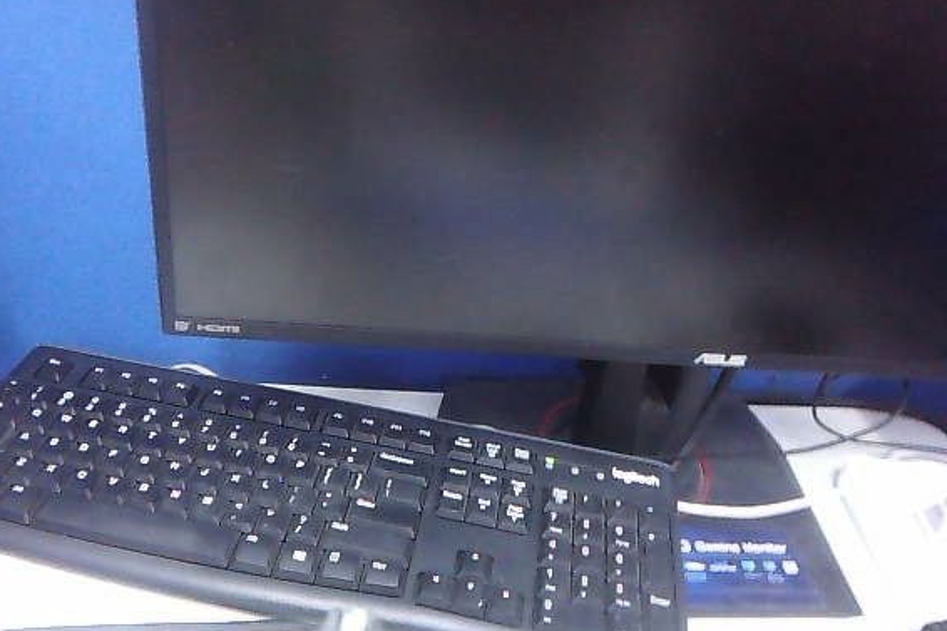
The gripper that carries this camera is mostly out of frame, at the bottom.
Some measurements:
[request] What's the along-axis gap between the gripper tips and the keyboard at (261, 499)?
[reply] approx. 27.3 cm
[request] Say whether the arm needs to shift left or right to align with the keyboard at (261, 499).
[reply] left
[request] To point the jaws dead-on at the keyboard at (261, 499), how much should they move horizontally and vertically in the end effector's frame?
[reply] left 9.0 cm / down 23.0 cm
